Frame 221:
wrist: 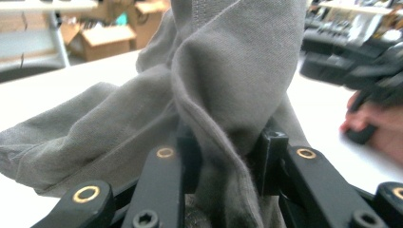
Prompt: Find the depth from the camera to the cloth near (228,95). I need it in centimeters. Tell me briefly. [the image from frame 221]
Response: About 7.5 centimeters from the camera.

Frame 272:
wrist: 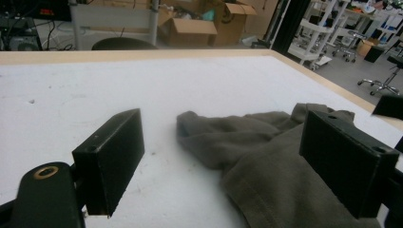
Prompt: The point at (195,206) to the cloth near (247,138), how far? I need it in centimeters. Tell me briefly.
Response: 8.4 centimeters or so.

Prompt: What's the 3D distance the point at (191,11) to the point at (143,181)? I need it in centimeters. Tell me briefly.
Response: Around 250.6 centimeters.

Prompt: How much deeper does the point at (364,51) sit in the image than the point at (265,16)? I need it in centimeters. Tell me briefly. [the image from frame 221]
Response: by 15.9 centimeters

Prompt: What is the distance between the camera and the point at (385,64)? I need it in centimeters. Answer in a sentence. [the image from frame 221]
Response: It's about 20.7 centimeters away.

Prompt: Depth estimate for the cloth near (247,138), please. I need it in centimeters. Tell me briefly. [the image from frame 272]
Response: 21.0 centimeters or so.

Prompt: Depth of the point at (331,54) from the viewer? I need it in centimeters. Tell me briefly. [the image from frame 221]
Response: Looks like 25.8 centimeters.

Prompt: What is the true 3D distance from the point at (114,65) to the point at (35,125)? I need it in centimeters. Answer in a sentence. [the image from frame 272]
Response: It comes to 15.8 centimeters.

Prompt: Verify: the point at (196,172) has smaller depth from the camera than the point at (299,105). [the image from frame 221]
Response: yes

